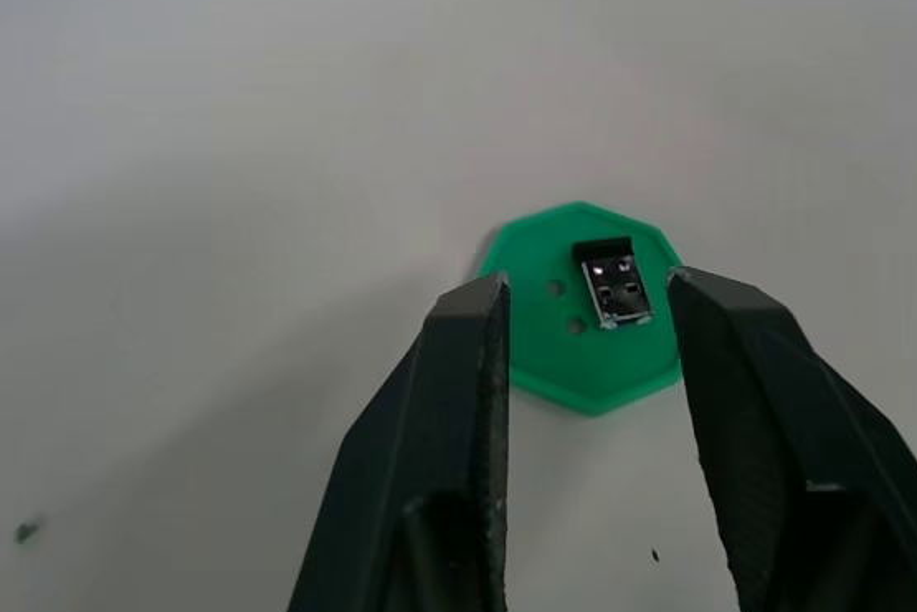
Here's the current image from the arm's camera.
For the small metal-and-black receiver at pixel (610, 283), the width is 12 millimeters.
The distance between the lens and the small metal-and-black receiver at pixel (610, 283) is 140 millimeters.
